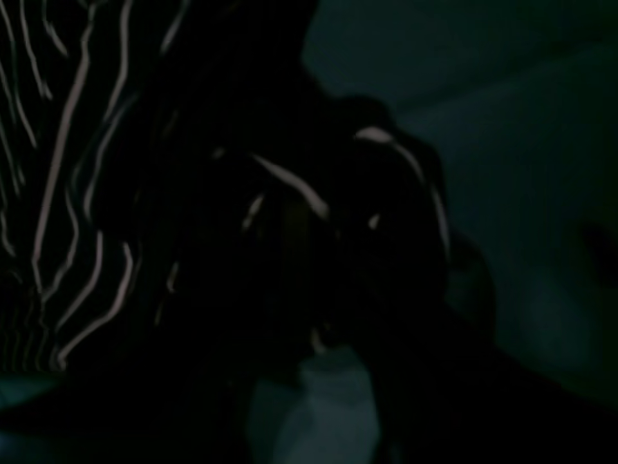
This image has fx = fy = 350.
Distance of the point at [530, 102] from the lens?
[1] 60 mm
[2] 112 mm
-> 2
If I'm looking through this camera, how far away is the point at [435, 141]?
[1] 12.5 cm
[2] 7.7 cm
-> 1
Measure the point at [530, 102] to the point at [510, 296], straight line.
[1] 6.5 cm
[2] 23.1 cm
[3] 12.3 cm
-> 1
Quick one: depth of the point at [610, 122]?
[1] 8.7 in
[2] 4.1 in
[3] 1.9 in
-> 2
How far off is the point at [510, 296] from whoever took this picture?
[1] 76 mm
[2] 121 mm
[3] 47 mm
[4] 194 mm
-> 2
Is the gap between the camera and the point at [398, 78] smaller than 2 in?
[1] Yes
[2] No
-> 2
